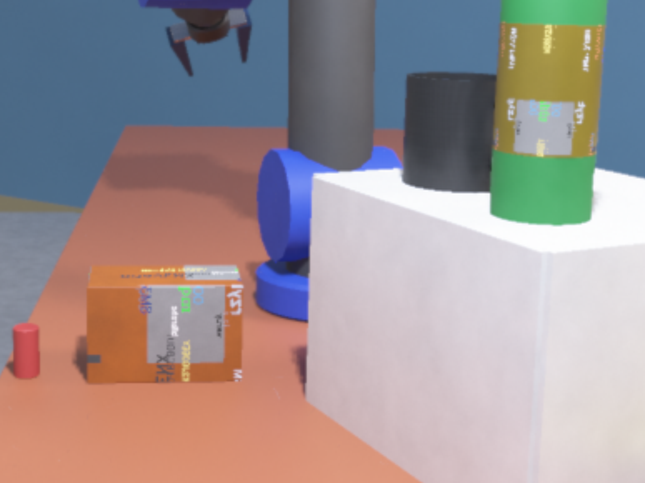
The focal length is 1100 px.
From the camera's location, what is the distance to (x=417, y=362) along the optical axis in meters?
0.691

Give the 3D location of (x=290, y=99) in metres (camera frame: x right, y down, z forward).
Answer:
(-0.030, -0.133, 1.024)

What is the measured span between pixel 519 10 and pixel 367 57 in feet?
1.273

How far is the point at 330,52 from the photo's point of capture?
99.0 cm

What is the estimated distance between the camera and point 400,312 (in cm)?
70.3

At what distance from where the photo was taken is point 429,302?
0.675 metres

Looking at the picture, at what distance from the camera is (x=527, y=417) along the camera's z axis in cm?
60.4

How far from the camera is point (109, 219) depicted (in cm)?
142.3

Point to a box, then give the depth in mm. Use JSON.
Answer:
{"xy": [164, 323], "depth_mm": 838}

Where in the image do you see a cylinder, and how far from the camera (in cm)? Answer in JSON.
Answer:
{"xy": [25, 350], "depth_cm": 83.8}

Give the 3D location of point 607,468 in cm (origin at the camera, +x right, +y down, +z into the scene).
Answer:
(15.8, 12.6, 63.1)

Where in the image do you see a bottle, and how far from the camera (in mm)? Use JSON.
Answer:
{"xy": [550, 44], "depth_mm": 623}

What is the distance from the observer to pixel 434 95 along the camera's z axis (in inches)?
28.83

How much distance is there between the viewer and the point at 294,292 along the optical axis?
3.308 feet
